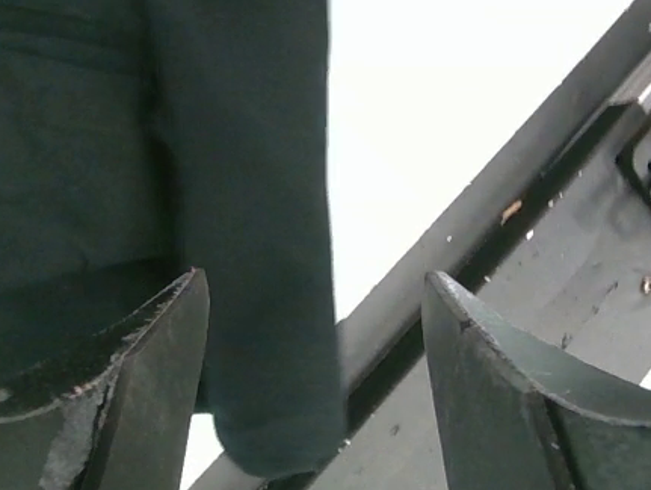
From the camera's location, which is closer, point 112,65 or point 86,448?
point 86,448

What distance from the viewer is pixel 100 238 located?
21.0cm

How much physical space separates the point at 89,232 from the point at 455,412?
0.487 ft

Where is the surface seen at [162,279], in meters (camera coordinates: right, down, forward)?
(-0.061, 0.013, 0.220)

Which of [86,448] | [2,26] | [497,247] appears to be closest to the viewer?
[86,448]

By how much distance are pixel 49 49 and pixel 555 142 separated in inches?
9.85

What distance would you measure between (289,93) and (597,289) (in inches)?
8.19

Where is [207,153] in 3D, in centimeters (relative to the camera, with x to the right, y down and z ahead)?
(-4.0, -3.1, 19.8)

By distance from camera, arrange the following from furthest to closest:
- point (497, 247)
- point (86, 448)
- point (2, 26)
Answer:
point (497, 247) → point (2, 26) → point (86, 448)

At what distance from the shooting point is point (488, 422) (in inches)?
3.64

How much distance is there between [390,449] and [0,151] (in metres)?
0.207

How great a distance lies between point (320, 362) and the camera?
0.206 meters

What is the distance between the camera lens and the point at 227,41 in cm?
19.2

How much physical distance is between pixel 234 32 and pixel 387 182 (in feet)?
0.338

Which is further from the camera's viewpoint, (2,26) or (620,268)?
(620,268)

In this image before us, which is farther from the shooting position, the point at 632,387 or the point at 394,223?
the point at 394,223

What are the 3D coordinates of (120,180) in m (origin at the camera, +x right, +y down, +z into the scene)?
(-0.074, -0.023, 0.210)

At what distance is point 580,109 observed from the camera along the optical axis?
320 millimetres

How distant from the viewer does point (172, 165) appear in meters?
0.209

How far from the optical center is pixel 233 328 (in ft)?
0.657

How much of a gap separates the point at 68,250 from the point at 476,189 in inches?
7.37

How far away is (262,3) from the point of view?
0.192m

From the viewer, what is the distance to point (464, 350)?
0.349 feet
